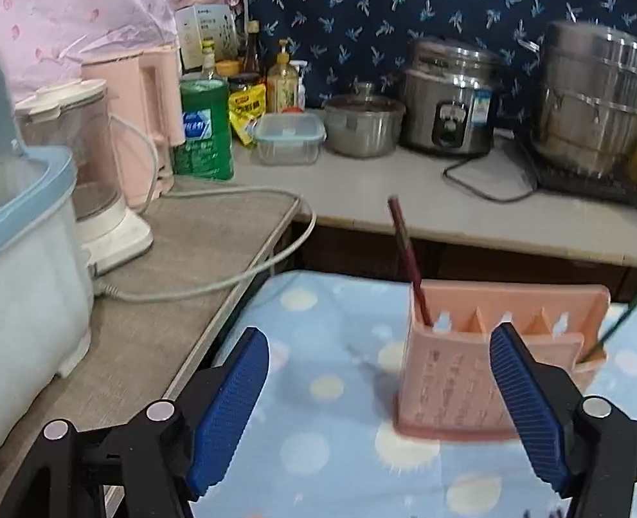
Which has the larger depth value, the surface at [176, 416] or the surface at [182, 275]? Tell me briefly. The surface at [182, 275].
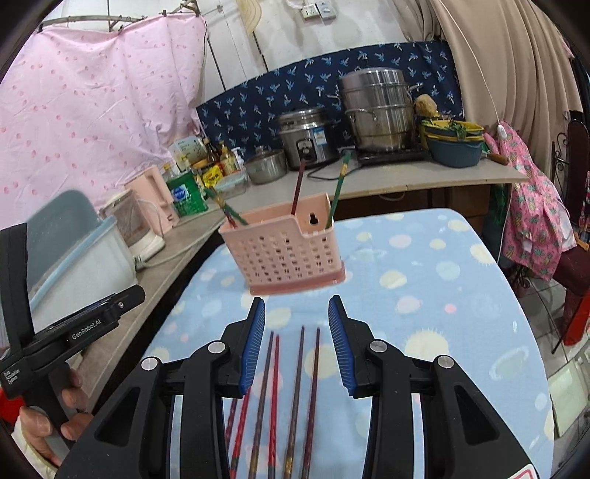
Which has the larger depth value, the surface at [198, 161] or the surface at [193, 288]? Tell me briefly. The surface at [198, 161].
